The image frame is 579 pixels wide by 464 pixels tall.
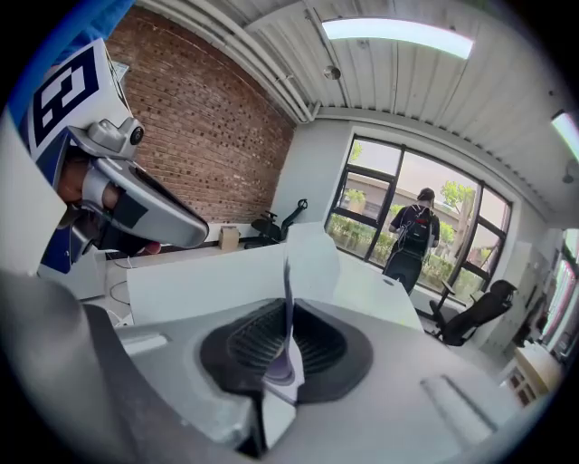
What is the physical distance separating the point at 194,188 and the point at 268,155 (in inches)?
53.19

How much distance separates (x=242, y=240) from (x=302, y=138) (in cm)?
230.8

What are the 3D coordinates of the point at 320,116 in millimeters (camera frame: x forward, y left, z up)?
(2068, -573, 2177)

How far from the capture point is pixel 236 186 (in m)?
1.937

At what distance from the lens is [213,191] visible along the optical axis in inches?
65.64

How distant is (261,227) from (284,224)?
41.0 cm

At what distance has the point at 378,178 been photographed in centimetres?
203.2

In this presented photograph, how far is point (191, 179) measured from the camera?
1347mm

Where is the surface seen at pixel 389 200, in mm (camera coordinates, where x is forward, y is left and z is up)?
(1955, -1658, 536)

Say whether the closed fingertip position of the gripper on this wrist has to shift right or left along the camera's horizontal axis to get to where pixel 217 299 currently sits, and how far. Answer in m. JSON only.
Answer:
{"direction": "left", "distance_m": 0.123}

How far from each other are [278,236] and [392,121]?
266.3cm

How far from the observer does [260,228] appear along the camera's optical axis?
7.075 feet

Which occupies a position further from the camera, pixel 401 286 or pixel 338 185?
pixel 338 185

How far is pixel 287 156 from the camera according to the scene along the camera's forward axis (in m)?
2.566

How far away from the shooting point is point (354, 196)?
7.579ft

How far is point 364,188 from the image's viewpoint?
7.242 ft

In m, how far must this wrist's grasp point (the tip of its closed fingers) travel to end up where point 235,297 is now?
0.174

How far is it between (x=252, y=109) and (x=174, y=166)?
1343 mm

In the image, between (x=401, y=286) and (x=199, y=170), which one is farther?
(x=199, y=170)

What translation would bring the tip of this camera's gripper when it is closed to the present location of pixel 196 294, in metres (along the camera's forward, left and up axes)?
(0.100, 0.161, -0.059)

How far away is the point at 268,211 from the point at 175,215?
263.3cm

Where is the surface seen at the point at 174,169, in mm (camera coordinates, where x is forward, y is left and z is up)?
(1132, 1252, 690)

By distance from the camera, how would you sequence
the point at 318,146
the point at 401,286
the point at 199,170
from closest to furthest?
the point at 401,286 < the point at 199,170 < the point at 318,146

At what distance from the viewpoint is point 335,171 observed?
7.136ft

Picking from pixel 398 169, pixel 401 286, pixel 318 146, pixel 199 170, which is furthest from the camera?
pixel 318 146

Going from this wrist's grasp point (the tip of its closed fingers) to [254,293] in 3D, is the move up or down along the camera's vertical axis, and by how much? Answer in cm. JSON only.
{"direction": "down", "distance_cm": 7.1}
